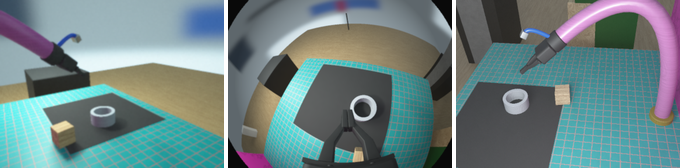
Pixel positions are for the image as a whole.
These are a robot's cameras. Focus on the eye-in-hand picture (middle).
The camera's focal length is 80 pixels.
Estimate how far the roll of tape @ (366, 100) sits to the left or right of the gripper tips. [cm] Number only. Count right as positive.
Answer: 10
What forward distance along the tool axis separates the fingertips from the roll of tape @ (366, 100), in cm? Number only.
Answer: 16
